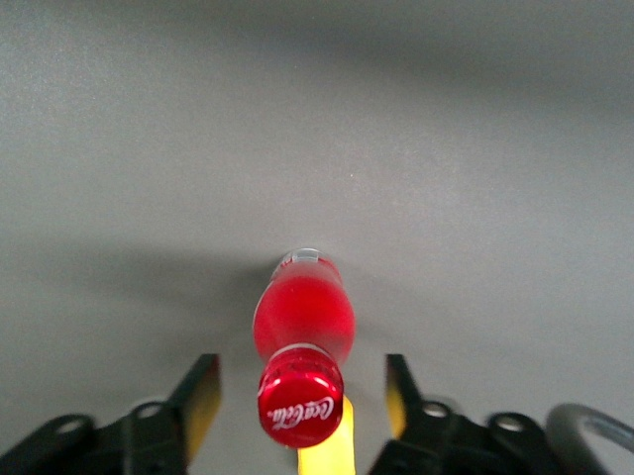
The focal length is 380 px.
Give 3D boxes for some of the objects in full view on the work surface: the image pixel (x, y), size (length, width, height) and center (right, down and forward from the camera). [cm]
1. red Coca-Cola bottle: [303, 329]; [4.2, 3.3, 18.7]; [-0.8, 3.5, 19.8] cm

